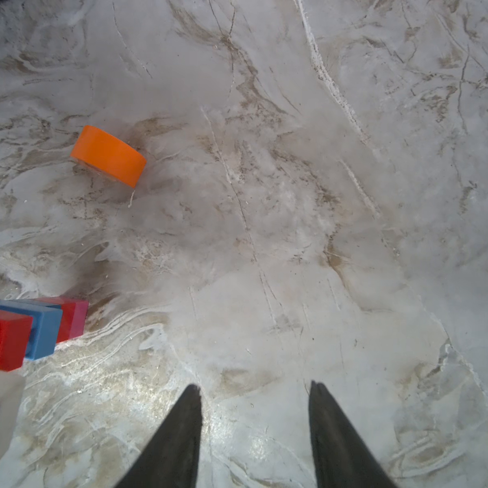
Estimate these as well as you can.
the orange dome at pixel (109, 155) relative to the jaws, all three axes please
left by 14 centimetres; up by 4 centimetres; forward by 20 centimetres
